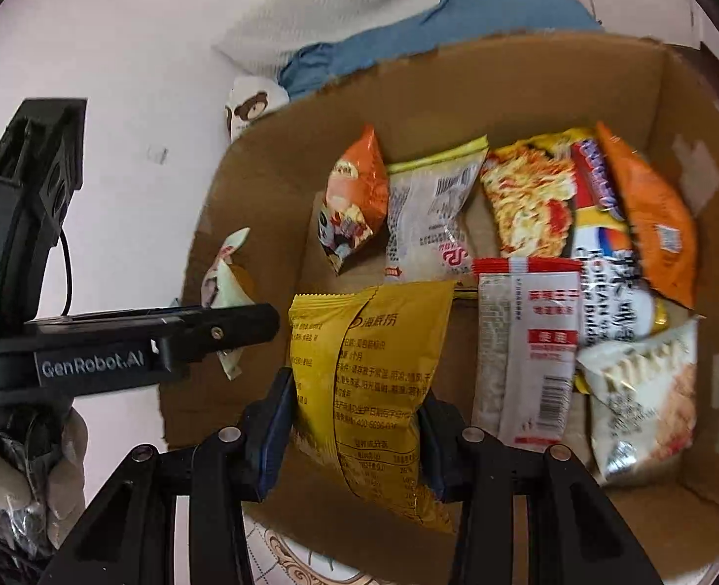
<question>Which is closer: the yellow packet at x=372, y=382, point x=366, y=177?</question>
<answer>The yellow packet at x=372, y=382</answer>
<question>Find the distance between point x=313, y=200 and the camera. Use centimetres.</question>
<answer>28.1 centimeters</answer>
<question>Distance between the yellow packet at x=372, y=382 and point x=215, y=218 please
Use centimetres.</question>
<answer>19.6 centimeters</answer>
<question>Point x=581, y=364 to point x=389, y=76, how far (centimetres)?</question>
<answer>19.5 centimeters</answer>
